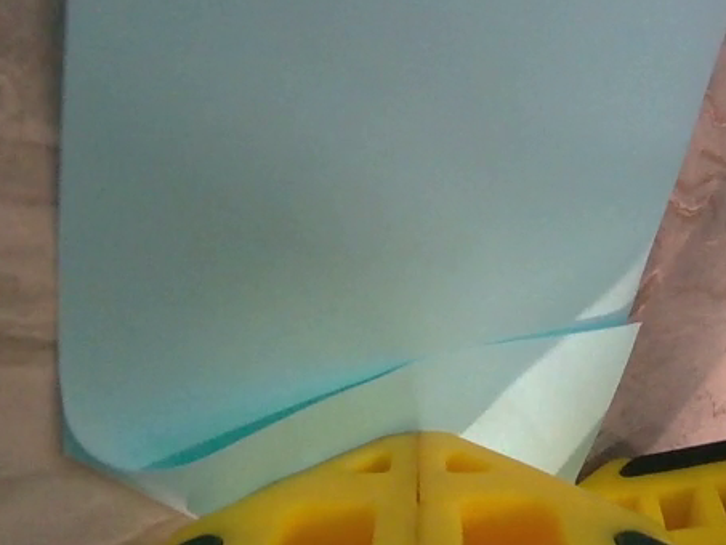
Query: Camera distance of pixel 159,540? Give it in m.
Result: ~0.072 m
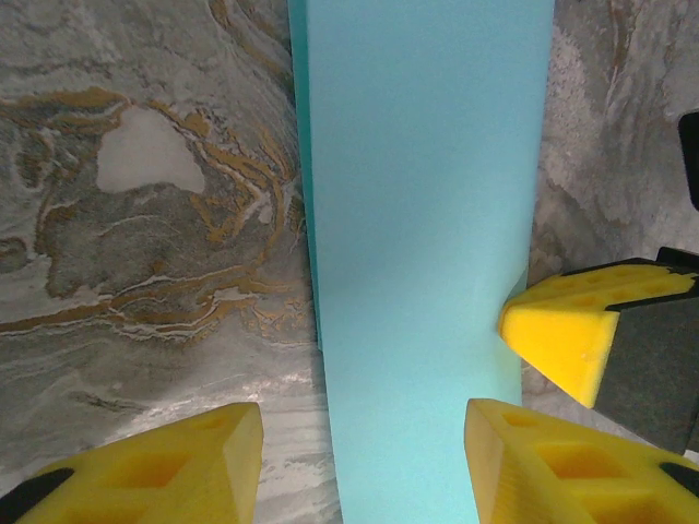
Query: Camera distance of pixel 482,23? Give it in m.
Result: ~0.135 m
